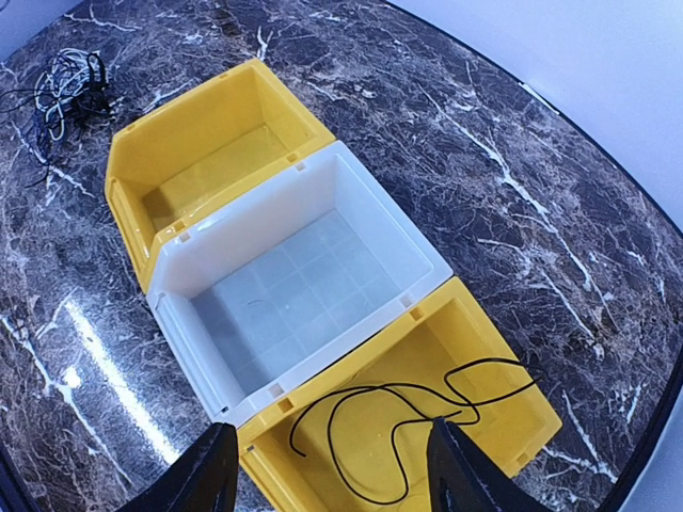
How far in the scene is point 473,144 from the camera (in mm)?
342

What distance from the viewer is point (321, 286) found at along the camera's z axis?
0.29 metres

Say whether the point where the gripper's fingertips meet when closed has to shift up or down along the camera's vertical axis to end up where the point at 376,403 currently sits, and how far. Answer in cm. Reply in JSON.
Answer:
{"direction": "down", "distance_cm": 5.6}

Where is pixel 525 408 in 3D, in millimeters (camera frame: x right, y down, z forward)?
(116, 91, 185)

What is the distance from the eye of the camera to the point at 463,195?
0.32 meters

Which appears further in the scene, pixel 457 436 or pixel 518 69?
pixel 518 69

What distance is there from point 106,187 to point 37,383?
0.651 ft

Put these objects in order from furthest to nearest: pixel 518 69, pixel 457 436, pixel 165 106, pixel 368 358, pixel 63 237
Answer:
pixel 518 69 > pixel 63 237 > pixel 165 106 > pixel 368 358 > pixel 457 436

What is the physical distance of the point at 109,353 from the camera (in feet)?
0.88

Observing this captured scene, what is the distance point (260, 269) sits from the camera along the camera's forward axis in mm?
293

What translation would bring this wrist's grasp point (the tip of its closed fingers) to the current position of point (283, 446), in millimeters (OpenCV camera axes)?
(-36, 87, 149)

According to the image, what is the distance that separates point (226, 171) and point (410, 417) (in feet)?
0.87

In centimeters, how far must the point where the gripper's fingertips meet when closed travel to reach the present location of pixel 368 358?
10.1

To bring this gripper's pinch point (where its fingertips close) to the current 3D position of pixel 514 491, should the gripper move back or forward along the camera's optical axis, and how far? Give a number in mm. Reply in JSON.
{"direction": "back", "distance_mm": 37}

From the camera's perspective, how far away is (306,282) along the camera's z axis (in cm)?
28.9

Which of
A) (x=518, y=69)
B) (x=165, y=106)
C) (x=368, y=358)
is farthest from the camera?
(x=518, y=69)

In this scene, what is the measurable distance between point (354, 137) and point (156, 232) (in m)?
0.21

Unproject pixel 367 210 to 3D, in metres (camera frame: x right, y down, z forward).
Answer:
(0.025, -0.032, 0.250)

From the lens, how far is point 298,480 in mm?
220

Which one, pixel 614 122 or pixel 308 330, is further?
pixel 614 122

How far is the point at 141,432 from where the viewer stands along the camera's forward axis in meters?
0.24

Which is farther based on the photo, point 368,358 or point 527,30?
point 527,30

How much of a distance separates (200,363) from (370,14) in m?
0.47

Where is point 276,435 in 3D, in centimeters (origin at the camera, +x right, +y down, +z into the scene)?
(-4.0, 13.1, 24.5)

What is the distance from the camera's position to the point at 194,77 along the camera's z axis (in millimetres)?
380

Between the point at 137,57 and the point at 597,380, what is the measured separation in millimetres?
655

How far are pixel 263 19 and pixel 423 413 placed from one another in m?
0.50
